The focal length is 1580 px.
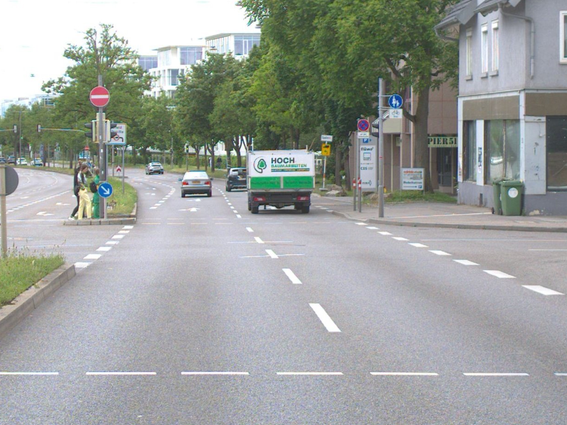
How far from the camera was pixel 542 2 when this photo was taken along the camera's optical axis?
45433mm

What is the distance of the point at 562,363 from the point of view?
42.1 feet

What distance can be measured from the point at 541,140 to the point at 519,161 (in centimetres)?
360

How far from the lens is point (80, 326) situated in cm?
1519

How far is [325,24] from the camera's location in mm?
63244

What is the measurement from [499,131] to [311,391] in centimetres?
4172

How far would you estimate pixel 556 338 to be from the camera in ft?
48.4

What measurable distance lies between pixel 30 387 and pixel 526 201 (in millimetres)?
35806

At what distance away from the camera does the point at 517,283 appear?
21721mm

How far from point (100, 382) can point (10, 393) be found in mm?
848

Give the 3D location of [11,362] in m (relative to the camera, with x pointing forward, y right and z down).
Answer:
(12.40, -2.14, 1.17)

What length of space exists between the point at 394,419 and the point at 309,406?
0.81 m

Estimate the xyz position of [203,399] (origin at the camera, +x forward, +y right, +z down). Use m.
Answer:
(10.50, -0.53, 1.24)

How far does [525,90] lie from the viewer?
1868 inches

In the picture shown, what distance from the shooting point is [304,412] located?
32.6ft

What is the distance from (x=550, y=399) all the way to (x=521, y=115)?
124ft

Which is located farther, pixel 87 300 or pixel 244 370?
pixel 87 300

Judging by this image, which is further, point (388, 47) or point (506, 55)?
point (388, 47)

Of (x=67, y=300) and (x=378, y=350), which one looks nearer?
(x=378, y=350)

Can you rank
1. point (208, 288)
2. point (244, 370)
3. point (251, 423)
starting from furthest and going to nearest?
point (208, 288)
point (244, 370)
point (251, 423)

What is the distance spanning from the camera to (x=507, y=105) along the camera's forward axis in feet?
165

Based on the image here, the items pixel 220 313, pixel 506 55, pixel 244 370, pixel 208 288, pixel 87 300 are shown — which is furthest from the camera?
pixel 506 55

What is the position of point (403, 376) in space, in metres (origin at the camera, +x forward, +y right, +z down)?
(11.78, 0.89, 1.21)
